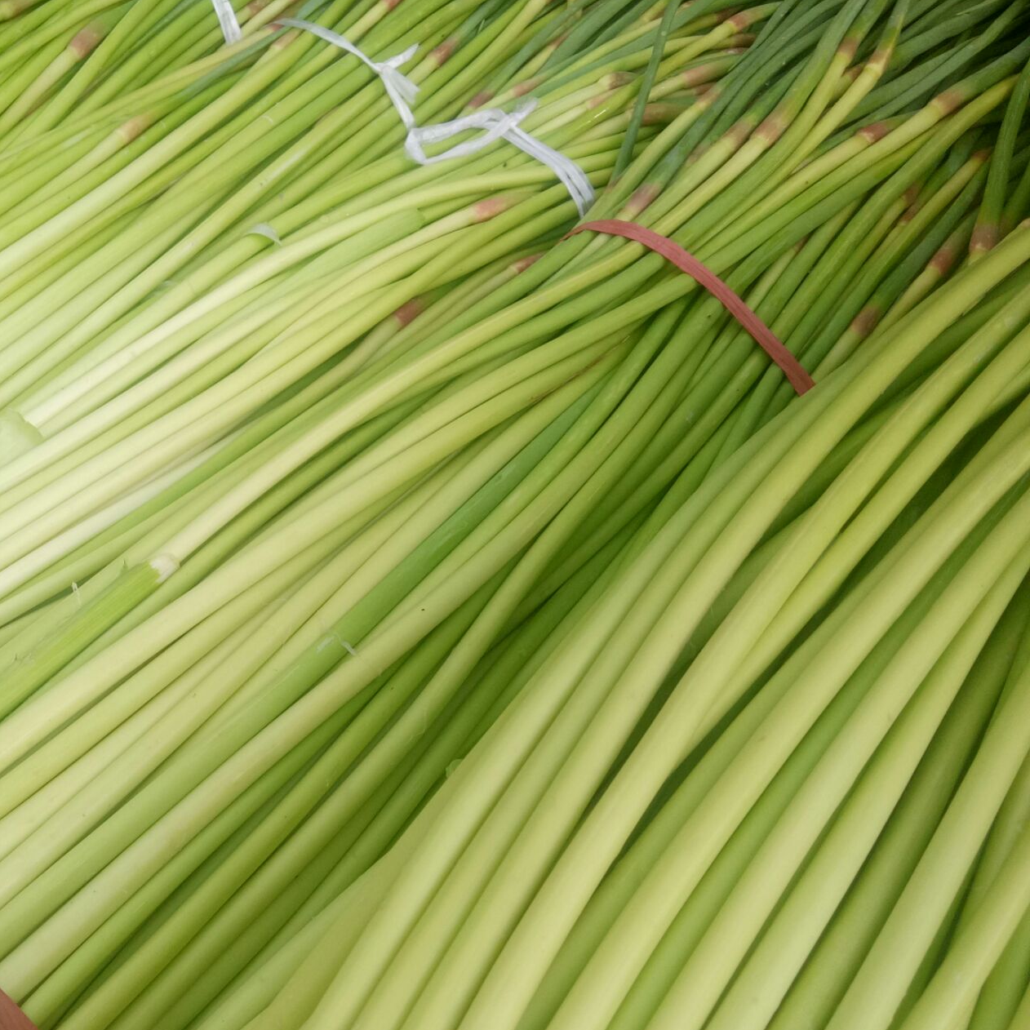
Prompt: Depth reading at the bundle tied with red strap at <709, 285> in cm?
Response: 47.0 centimetres.

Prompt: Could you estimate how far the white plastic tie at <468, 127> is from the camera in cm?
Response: 52.8 centimetres.

